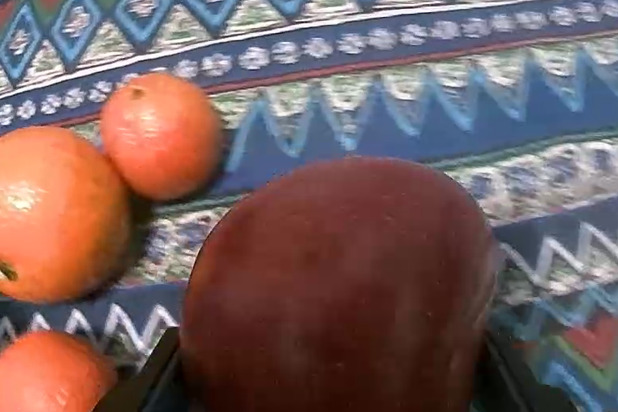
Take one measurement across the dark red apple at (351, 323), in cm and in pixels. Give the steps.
Actual span ≈ 6.1 cm
Edge pixels: (185, 290), (479, 350)
Span in the image = √((479 − 185)² + (350 − 290)²) = 300 px
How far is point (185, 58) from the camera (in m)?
0.20
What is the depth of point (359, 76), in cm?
20.1
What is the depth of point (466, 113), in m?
0.19
